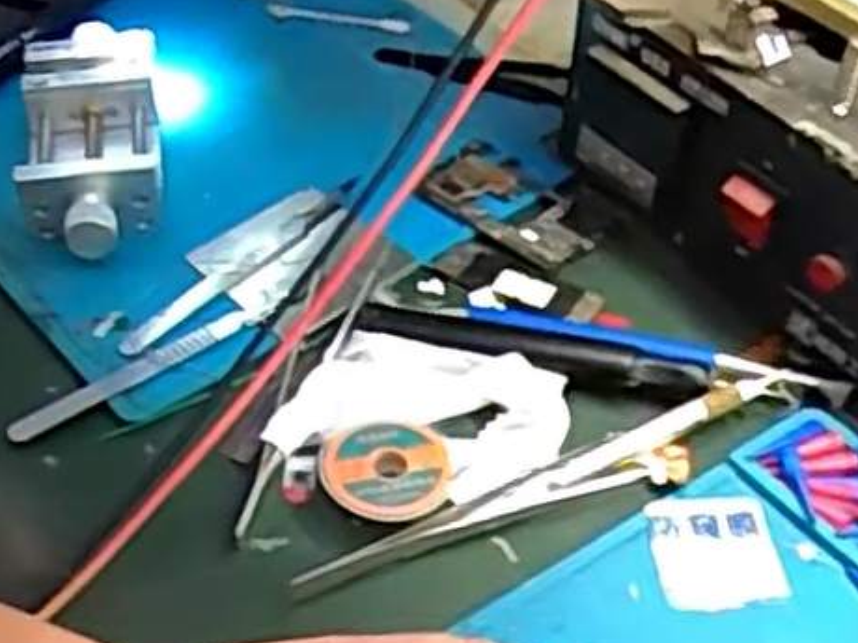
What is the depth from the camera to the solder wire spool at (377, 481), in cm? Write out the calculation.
Edge pixels: (316, 472), (453, 472)
Physical size across the view ≈ 4.6 cm
Size in the image = 453 - 316 = 137 px
Focal length ≈ 1250 px
Distance = focal length × physical size / size in the image = 1250 × 4.6 / 137 = 42.0 cm
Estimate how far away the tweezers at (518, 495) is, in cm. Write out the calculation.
Edge pixels: (302, 595), (785, 377)
Physical size across the view ≈ 17.3 cm
Size in the image = √((785 - 302)² + (595 - 377)²) = 530 px
Distance = focal length × physical size / size in the image = 1250 × 17.3 / 530 = 40.8 cm
